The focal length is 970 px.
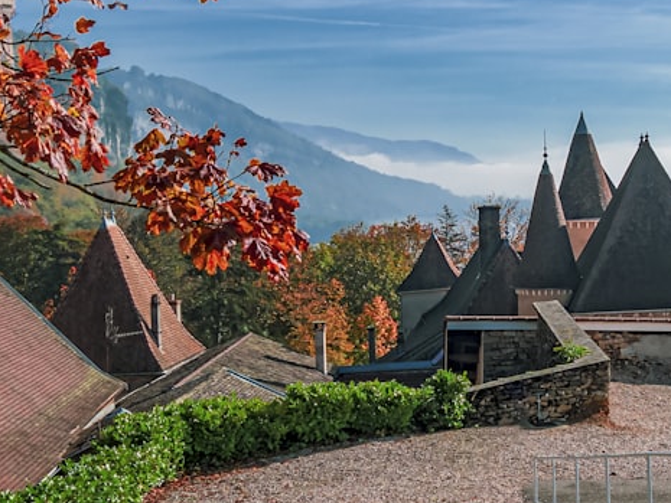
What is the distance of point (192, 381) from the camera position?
91.8 ft

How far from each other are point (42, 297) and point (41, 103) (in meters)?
59.8

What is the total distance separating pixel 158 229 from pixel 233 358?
2921 centimetres

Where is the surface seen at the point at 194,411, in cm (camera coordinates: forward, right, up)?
(1464, -205, -236)

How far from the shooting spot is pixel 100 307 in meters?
36.9

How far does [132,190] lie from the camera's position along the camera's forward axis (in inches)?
221

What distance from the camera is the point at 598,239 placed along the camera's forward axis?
89.8 feet

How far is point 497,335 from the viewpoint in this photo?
1850 centimetres

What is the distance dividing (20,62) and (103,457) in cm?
803

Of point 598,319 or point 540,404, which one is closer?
point 540,404

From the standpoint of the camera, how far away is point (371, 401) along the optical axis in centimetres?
1498

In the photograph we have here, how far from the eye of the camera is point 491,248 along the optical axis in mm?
35636

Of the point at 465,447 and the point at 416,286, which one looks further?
the point at 416,286

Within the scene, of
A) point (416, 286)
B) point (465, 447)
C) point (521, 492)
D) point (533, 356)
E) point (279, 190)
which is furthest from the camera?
point (416, 286)

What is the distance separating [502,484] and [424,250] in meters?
39.3

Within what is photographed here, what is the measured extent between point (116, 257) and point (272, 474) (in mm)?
24738

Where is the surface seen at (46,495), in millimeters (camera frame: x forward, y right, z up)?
(10997, -3090, -2649)

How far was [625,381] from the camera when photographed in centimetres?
1765

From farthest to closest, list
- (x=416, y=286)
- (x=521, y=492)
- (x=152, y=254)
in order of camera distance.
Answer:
(x=152, y=254)
(x=416, y=286)
(x=521, y=492)

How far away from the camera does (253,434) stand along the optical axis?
579 inches

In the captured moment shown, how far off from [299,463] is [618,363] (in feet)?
24.5

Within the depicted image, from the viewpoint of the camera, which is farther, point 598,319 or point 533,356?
point 598,319

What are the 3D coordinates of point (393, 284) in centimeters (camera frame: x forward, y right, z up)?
(6737, 407, -232)
